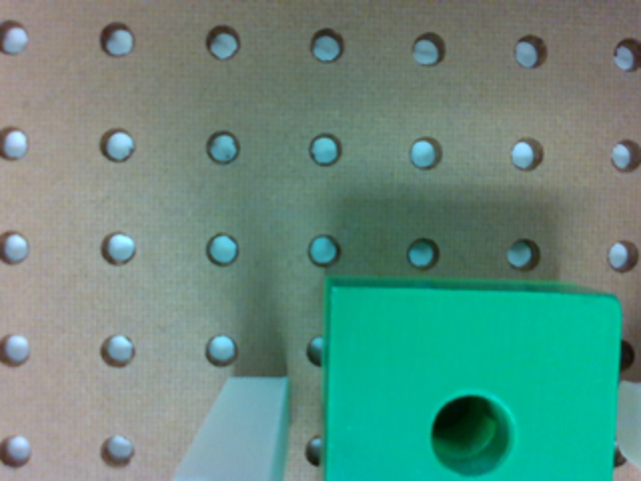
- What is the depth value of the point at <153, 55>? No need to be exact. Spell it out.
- Fifteen centimetres
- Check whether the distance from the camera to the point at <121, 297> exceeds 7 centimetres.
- Yes
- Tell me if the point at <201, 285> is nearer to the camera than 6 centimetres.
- No
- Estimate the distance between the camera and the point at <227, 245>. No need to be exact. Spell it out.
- Fifteen centimetres
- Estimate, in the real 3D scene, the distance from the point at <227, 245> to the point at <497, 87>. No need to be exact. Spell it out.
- Eight centimetres
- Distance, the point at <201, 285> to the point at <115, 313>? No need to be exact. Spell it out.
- Two centimetres
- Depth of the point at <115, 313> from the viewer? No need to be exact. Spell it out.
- Fifteen centimetres
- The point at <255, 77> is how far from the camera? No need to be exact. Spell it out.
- Fifteen centimetres
